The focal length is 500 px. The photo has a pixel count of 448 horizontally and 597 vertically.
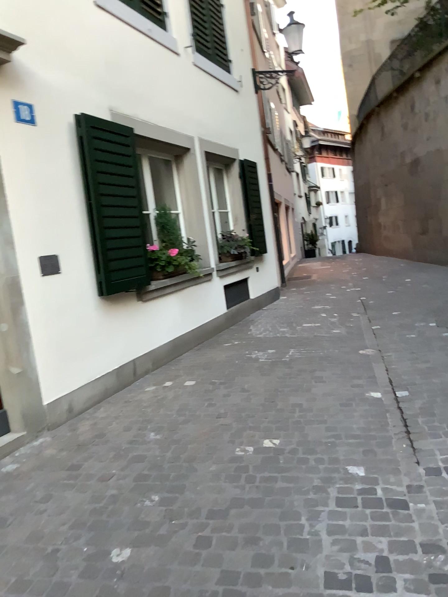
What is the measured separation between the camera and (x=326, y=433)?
3158 millimetres

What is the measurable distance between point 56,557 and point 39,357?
170 cm

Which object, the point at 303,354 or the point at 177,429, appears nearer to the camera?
the point at 177,429

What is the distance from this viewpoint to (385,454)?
2812 millimetres

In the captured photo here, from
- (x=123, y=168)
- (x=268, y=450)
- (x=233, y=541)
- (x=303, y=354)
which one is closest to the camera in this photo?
(x=233, y=541)

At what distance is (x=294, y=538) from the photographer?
216 centimetres

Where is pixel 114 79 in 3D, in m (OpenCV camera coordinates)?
(-1.05, -2.06, 4.82)

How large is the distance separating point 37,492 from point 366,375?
8.84 ft

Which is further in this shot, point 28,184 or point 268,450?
point 28,184

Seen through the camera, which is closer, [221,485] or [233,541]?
[233,541]

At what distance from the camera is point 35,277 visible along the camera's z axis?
362 centimetres

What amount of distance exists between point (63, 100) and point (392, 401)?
11.4 ft

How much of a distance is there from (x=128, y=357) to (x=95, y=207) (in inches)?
56.4

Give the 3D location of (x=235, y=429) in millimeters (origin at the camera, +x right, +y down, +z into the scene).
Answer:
(86, 925, 3348)

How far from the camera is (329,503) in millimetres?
2391

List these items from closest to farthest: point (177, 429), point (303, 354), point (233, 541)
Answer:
point (233, 541), point (177, 429), point (303, 354)

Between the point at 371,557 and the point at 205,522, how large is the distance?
76 cm

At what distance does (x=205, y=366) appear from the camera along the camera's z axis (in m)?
4.86

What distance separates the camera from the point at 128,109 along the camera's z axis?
498 cm

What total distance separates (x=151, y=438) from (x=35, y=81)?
279cm

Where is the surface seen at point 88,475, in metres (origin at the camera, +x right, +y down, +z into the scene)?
(-0.78, 1.06, 2.87)

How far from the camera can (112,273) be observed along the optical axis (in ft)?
14.7

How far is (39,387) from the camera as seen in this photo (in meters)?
3.58
